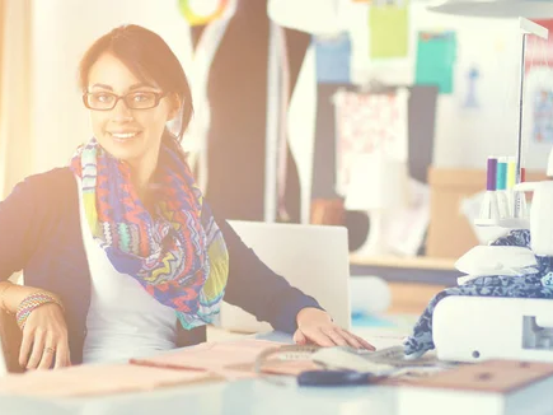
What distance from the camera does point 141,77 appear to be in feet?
7.03

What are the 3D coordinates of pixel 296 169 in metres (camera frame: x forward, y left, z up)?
(5.42, -0.10, 0.18)

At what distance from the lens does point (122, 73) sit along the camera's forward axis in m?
2.14

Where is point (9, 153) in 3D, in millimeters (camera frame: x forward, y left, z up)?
(5624, 1343, 272)

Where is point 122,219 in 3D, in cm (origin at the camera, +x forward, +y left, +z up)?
(214, 29, -2)

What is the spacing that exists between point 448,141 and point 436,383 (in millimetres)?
3968

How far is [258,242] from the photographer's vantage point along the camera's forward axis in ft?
8.13

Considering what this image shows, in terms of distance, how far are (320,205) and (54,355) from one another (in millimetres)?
3303

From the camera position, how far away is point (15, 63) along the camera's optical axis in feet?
18.6

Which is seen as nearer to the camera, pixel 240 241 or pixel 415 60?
pixel 240 241

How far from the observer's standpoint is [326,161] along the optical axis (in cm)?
547

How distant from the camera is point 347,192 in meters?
5.17

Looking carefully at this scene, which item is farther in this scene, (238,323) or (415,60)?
(415,60)

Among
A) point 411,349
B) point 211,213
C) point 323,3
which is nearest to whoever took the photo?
point 411,349

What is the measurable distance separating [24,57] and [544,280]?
13.9ft

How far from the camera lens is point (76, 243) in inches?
83.8

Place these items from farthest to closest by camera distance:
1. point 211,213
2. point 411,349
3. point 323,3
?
1. point 323,3
2. point 211,213
3. point 411,349

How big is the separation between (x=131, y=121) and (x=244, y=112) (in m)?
3.30

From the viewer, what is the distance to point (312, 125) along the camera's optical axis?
18.0 ft

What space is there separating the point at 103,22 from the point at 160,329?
396cm

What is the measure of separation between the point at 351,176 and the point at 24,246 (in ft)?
10.5

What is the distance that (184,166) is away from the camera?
226cm

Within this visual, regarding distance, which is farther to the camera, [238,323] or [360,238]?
[360,238]
